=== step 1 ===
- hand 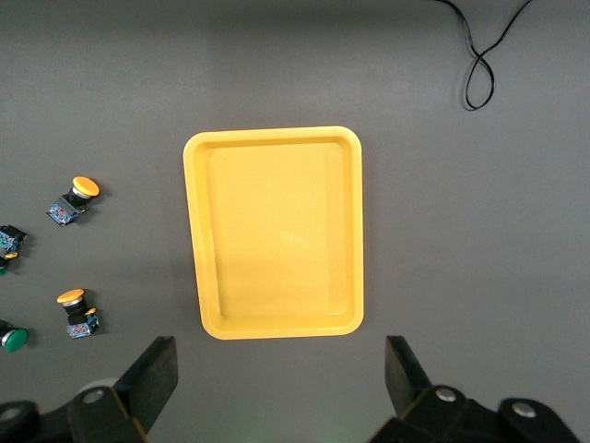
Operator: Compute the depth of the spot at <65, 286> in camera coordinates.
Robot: 60.9 centimetres
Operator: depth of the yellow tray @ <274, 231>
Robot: 58.1 centimetres
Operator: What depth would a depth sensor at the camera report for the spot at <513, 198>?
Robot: 56.8 centimetres
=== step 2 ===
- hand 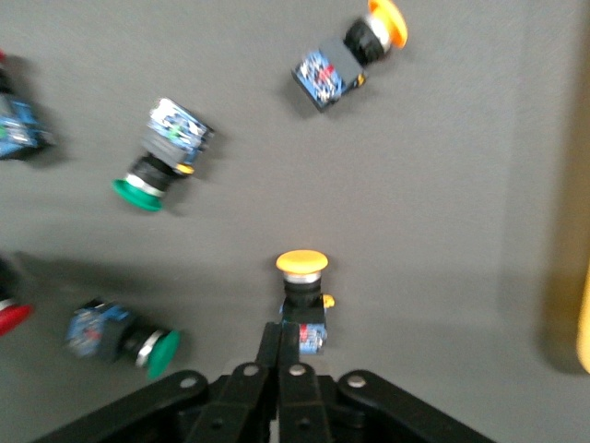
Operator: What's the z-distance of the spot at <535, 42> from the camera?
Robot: 26.5 centimetres
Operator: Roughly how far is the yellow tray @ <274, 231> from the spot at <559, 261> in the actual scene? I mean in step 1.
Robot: 47.6 centimetres
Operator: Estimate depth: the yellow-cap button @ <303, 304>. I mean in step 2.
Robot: 27.1 centimetres
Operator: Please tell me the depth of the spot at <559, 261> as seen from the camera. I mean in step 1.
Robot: 58.8 centimetres
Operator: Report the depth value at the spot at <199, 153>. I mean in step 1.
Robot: 54.4 centimetres
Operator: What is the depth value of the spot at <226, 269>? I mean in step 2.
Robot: 29.7 centimetres
